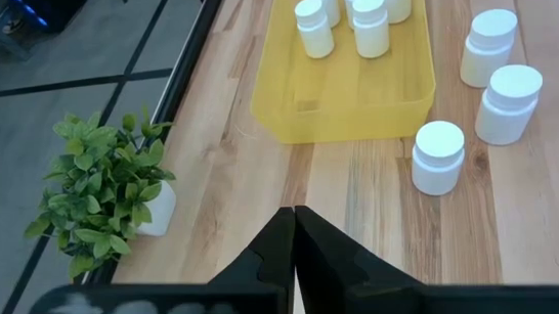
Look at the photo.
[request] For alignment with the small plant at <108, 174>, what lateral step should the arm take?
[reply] 16.5 cm to the left.
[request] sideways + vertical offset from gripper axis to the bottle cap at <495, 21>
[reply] 20.1 cm to the right; 7.5 cm up.
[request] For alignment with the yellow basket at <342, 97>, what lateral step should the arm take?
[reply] 8.3 cm to the right.
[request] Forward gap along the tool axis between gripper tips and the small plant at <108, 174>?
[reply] 20.0 cm.
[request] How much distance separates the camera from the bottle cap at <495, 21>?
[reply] 30.5 cm.
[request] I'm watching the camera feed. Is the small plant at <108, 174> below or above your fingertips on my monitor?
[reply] Above.
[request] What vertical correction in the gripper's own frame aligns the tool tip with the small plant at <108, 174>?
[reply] 6.3 cm down.
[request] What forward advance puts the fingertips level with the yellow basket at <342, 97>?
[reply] 32.0 cm.
